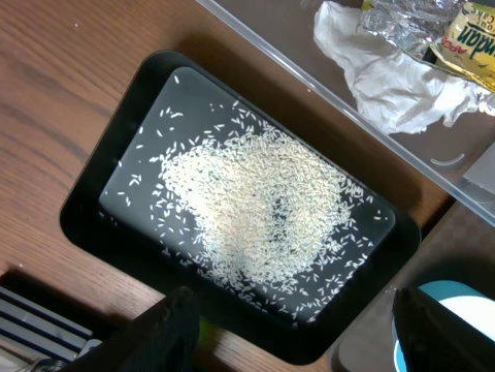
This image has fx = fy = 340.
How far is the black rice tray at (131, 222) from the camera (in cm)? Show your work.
Real span ~ 28.2 cm
Edges: (105, 133), (359, 311)
Span in pixels = sqrt((359 - 105)**2 + (311 - 133)**2) = 310 px
Distance from the camera = focal length * real span / span in pixels = 340 * 28.2 / 310 = 30.9 cm
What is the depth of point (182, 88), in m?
0.285
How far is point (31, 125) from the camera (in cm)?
29.5
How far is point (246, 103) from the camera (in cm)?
28.7
